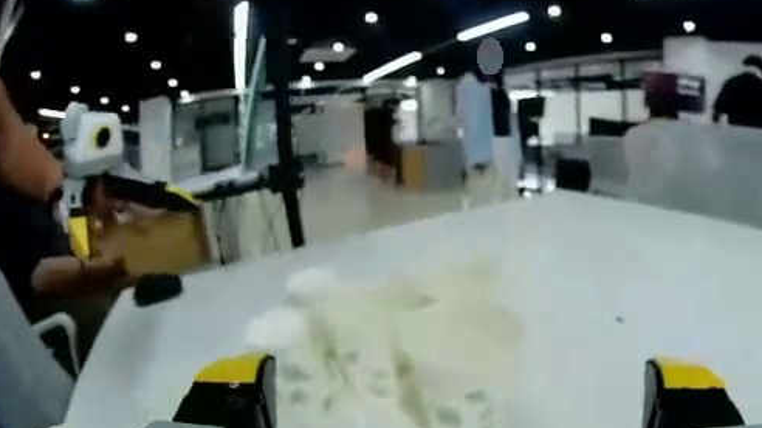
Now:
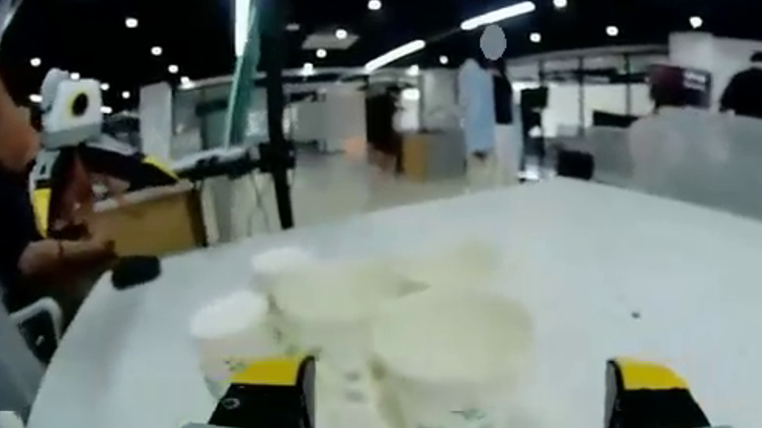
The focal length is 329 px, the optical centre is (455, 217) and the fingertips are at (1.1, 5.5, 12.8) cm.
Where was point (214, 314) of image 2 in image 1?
[236, 328]
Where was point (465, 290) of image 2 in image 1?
[469, 303]
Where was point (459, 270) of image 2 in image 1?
[462, 284]
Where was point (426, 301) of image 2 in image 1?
[435, 315]
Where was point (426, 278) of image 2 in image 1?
[434, 292]
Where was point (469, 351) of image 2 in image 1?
[475, 360]
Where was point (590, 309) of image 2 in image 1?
[585, 318]
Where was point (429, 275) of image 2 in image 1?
[437, 289]
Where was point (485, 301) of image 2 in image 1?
[487, 313]
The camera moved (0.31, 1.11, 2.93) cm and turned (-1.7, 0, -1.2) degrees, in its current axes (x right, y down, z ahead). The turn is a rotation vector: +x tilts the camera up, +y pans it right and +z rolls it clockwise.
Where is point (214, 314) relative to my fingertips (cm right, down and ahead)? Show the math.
Match in image 1: (236, 328)
Lens distortion: too large to triangulate
Depth by eye ≈ 13.6 cm
Right of the camera ≈ -13.0 cm
Down from the camera ≈ 5.2 cm
Offset = (right, down, depth) - fingertips = (-13.0, 5.2, 13.6) - (1.1, 5.5, 12.8) = (-14.1, -0.3, 0.8) cm
Is that point where the fingertips would close? no
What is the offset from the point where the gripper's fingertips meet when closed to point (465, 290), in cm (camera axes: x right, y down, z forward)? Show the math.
Match in image 1: (469, 303)
Lens distortion: small
Corrected for the turn = (469, 303) rotated by (1.7, 0, 1.2) degrees = (467, 293)
Shift in y = 293 - 290 = 3 px, too small to triangulate
Depth by eye ≈ 17.1 cm
Right of the camera = (x - centre x) * depth / focal length = (465 - 455) * 17.1 / 329 = 0.5 cm
Down from the camera = (y - centre y) * depth / focal length = (290 - 217) * 17.1 / 329 = 3.8 cm
Offset = (right, down, depth) - fingertips = (0.5, 3.8, 17.1) - (1.1, 5.5, 12.8) = (-0.6, -1.7, 4.3) cm
Is that point where the fingertips would close? no
